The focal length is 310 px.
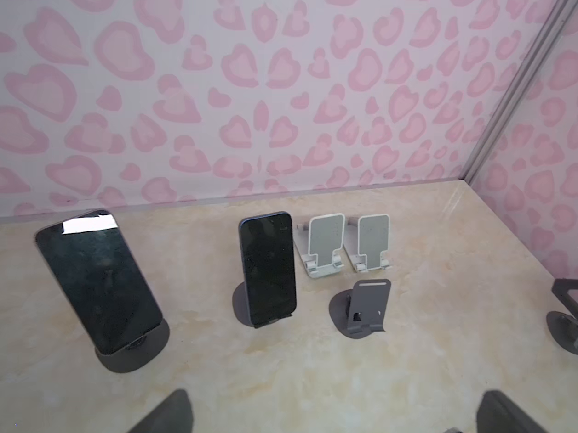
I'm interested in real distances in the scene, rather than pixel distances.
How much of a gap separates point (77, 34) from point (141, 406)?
17.84 inches

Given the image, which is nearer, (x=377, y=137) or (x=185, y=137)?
(x=185, y=137)

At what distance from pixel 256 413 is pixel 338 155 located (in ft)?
1.63

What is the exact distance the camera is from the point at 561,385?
432 mm

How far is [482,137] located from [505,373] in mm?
570

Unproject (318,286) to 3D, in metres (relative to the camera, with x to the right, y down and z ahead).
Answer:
(0.054, 0.114, 0.530)

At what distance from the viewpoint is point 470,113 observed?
71.1 cm

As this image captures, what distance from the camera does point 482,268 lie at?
1.938 ft

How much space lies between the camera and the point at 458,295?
21.22 inches

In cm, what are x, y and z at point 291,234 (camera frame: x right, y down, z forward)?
(0.6, 2.4, 42.4)

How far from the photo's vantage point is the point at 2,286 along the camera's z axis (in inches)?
19.27

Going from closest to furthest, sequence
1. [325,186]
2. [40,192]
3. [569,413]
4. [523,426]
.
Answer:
[523,426], [569,413], [40,192], [325,186]

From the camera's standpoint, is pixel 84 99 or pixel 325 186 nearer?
pixel 84 99

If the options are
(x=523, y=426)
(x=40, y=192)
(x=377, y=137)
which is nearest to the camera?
(x=523, y=426)

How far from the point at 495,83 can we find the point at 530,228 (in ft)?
1.12

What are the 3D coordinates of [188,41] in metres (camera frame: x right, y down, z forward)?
(-0.142, -0.240, 0.496)

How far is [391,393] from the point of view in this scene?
413 millimetres

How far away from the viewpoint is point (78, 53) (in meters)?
0.48

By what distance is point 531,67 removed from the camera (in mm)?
637

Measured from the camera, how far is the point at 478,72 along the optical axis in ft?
2.12

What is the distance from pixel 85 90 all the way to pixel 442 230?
2.249 ft

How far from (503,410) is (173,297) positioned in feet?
1.59

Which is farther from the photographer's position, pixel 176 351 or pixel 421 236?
pixel 421 236
